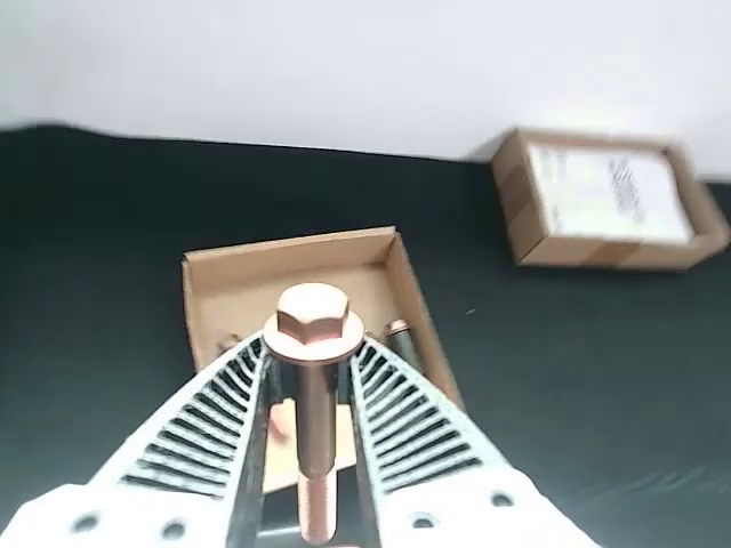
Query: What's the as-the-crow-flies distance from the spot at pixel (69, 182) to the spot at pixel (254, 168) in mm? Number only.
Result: 154
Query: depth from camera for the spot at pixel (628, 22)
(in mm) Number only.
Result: 440
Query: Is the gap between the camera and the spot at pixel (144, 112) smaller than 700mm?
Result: yes
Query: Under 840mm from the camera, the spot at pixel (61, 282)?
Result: yes
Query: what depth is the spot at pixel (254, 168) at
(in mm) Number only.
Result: 487
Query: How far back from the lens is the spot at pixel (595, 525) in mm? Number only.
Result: 410
